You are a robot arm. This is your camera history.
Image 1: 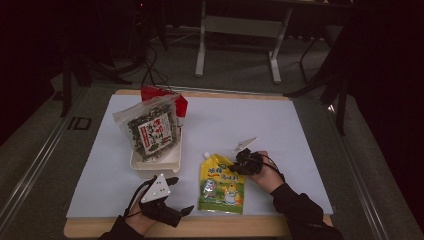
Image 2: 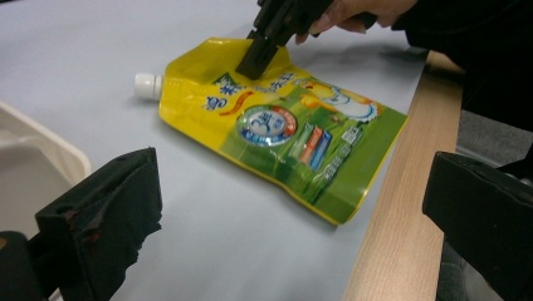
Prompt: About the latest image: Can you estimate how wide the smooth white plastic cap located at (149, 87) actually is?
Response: 2 cm

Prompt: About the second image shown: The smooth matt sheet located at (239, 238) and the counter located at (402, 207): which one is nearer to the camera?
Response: the smooth matt sheet

